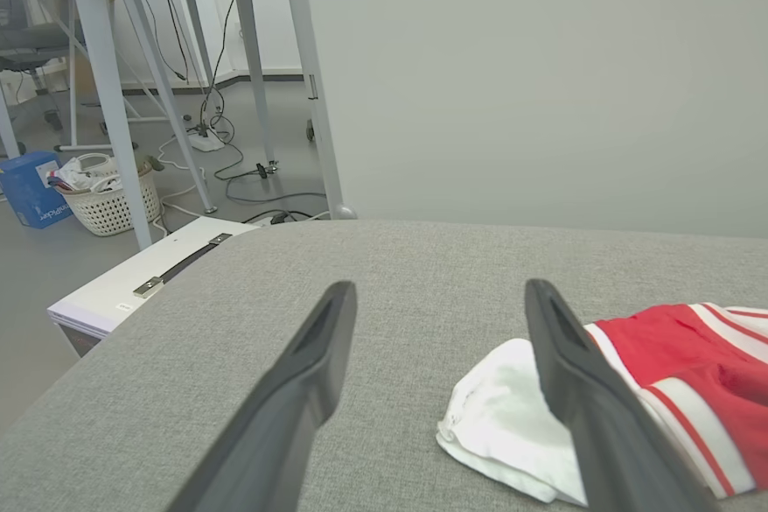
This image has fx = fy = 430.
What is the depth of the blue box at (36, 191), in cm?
120.8
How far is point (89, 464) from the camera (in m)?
0.224
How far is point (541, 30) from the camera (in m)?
0.512
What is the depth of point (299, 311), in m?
0.315
